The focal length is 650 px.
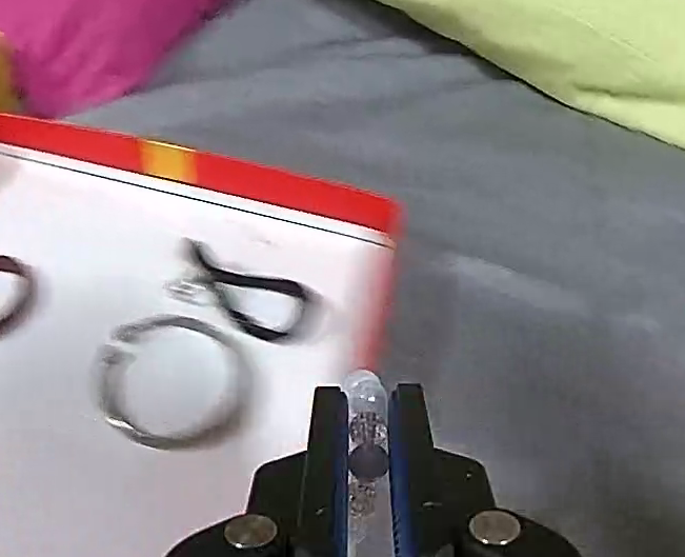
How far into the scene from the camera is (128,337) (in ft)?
0.89

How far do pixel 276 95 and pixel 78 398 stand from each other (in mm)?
252

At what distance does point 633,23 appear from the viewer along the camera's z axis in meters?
0.44

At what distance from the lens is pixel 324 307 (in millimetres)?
297

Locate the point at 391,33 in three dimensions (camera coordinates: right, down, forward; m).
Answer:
(0.040, -0.200, 0.502)

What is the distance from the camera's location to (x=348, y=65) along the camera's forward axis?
1.506 feet

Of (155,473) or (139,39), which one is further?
(139,39)

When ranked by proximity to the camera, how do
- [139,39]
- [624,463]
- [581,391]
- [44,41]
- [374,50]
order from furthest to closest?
[374,50] → [139,39] → [44,41] → [581,391] → [624,463]

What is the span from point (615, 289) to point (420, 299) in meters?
0.12

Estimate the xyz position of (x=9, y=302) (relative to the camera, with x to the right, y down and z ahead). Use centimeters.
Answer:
(-15.6, 1.3, 27.5)

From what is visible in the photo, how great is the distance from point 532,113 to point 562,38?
0.06 metres

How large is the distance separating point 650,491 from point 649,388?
61 millimetres

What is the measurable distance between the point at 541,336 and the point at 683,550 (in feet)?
0.42

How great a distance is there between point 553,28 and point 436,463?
1.401 ft

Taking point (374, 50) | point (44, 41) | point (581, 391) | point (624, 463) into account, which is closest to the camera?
point (624, 463)

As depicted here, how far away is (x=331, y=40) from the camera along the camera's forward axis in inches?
19.18

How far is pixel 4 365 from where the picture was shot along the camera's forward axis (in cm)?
25.4

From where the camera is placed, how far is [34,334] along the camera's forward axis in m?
0.27

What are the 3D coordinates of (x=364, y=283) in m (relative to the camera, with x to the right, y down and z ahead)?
(0.011, 0.003, 0.310)

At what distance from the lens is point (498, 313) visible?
31.8 cm

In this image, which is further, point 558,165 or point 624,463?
point 558,165

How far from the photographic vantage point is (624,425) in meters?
0.28

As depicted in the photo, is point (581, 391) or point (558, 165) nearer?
point (581, 391)
